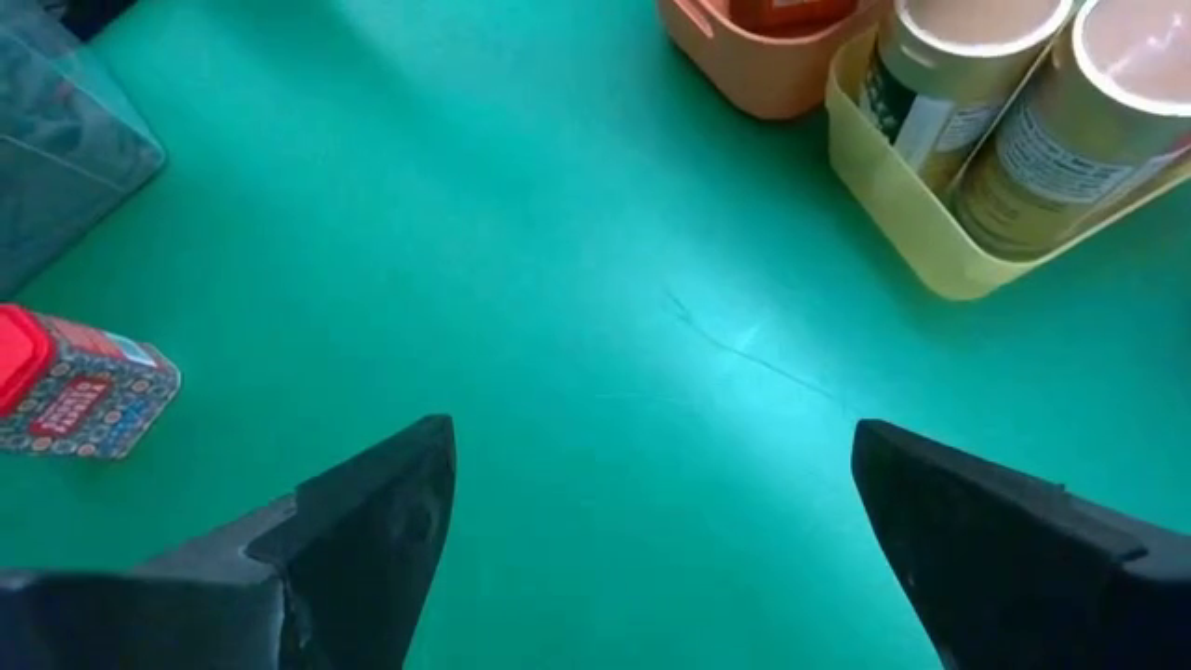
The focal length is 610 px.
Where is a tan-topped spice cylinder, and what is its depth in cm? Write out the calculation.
Location: (1093, 133)
Edges: (1029, 84), (1157, 174)
Size in pixels = √((1157 - 1029)² + (174 - 84)²) = 156 px
Actual size ≈ 5.7 cm
Distance = focal length · actual size / size in pixels = 610 · 5.7 / 156 = 22.3 cm
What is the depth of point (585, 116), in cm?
36.8
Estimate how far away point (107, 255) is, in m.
0.409
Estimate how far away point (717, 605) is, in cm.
27.7
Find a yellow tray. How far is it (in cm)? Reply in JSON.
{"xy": [961, 272], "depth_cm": 26.0}
